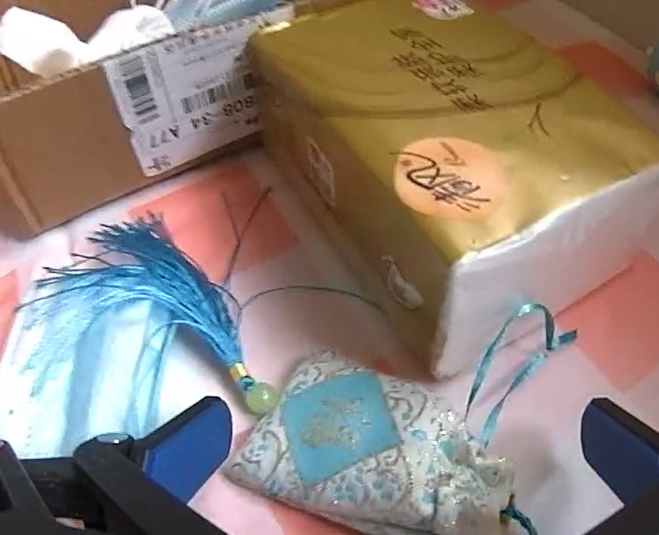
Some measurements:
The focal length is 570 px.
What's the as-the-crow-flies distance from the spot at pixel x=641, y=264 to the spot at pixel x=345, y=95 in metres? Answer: Estimated: 0.129 metres.
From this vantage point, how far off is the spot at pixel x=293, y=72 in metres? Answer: Close to 0.182 metres.
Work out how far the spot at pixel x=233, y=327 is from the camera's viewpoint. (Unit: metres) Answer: 0.188 metres or so.
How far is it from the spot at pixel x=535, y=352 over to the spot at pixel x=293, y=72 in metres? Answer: Around 0.123 metres, point to point.
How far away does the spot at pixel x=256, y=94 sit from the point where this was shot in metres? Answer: 0.220 metres or so.
